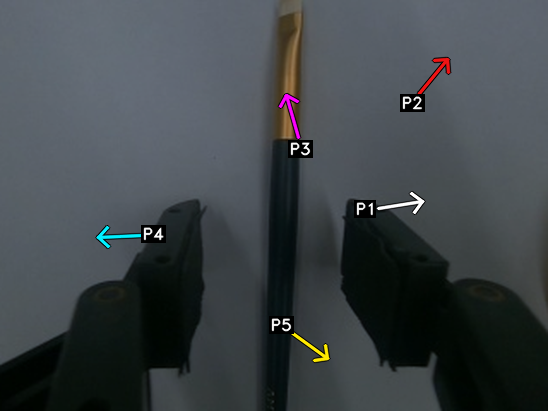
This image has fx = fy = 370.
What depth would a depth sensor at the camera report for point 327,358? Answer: I'd estimate 116 mm.
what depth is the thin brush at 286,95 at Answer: Roughly 105 mm from the viewpoint.
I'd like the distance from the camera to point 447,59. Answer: Roughly 119 mm.
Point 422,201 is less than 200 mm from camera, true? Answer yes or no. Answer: Yes.
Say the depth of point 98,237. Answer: It's about 103 mm away.
